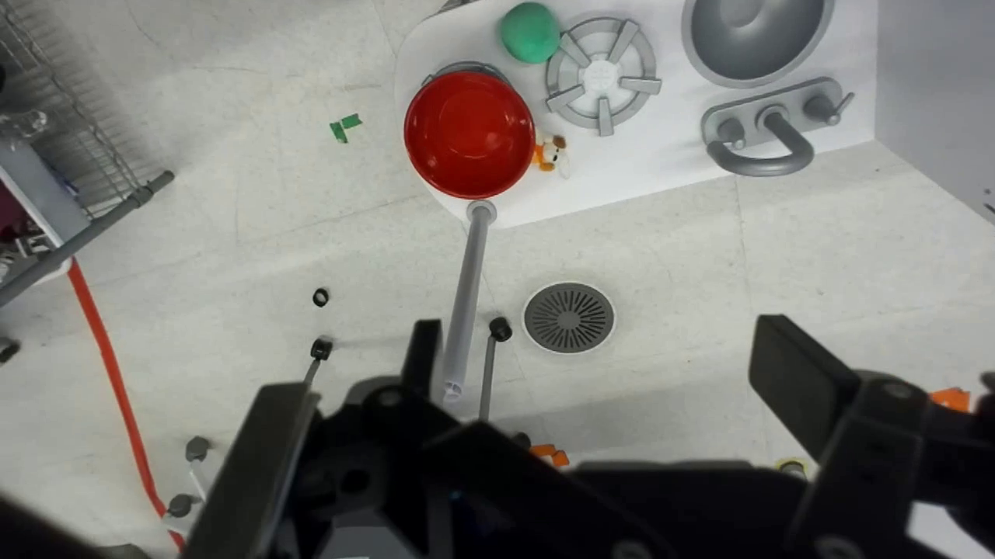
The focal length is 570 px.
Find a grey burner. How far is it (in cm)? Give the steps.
Position in the image: (602, 82)
Opposite edges: (562, 34), (636, 112)
Size in the image = sqrt((636 - 562)^2 + (112 - 34)^2) = 108 px
Real size ≈ 13.8 cm
Distance = focal length * real size / size in the image = 570 * 13.8 / 108 = 72.8 cm
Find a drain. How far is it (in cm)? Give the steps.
Position in the image: (568, 319)
Opposite edges: (523, 317), (614, 317)
Size in the image = 614 - 523 = 91 px
Real size ≈ 23.1 cm
Distance = focal length * real size / size in the image = 570 * 23.1 / 91 = 144.7 cm
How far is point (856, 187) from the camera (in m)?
1.202
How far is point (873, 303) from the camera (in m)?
1.353
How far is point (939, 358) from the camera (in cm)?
142.3
